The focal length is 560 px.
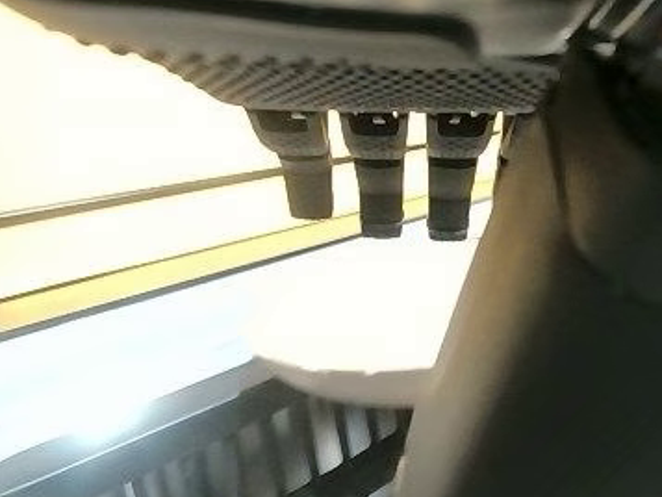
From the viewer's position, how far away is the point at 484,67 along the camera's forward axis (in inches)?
2.59

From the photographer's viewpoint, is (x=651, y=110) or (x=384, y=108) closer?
(x=651, y=110)

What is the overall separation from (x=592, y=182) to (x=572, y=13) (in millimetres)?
16

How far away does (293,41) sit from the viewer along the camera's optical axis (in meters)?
0.064

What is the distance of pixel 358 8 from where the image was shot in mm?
53

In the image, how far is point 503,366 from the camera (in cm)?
5.7

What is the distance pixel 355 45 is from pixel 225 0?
0.046ft

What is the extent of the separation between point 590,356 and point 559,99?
0.026 m

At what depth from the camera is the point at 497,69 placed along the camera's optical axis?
6.7 centimetres

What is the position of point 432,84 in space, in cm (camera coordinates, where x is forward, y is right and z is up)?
(7.8, 1.4, 2.3)

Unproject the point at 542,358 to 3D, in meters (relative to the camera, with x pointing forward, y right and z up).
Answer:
(0.054, 0.021, -0.011)

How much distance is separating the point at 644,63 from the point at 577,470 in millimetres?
41

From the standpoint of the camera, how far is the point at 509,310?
0.185 feet

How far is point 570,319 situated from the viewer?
5.2 cm

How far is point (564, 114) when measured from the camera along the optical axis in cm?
5.2

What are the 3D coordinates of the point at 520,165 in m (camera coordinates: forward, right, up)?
(0.058, 0.020, 0.009)

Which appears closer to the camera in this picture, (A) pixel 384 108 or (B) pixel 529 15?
(B) pixel 529 15

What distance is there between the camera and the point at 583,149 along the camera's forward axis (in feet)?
0.163

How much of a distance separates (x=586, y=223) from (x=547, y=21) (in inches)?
0.77

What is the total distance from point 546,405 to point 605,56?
3.5cm
